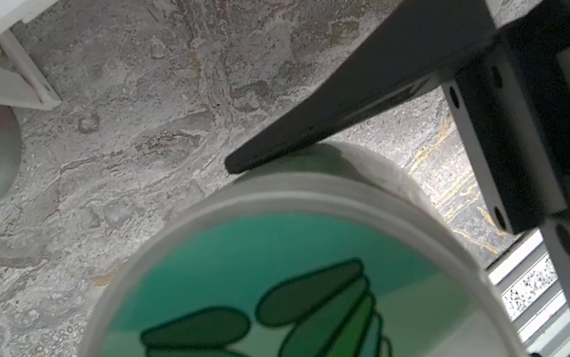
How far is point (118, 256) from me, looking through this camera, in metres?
0.31 m.
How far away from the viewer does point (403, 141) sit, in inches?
13 in.
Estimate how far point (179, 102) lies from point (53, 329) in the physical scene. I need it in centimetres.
16 cm.
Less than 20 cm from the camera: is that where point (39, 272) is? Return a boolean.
False
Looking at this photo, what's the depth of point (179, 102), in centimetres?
30 cm.
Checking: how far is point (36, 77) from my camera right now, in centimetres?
27 cm.
